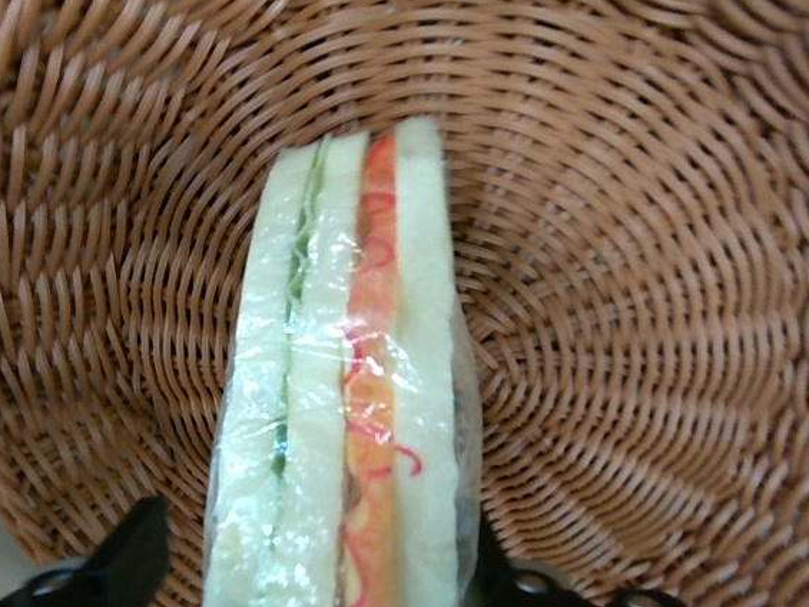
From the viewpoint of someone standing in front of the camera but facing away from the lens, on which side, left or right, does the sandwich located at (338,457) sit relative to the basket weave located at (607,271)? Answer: left
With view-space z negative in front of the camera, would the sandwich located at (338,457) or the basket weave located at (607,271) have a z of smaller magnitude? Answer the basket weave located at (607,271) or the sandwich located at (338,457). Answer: the sandwich
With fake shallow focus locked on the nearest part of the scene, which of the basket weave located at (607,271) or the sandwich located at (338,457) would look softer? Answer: the basket weave
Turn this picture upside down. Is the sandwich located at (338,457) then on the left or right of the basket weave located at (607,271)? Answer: right
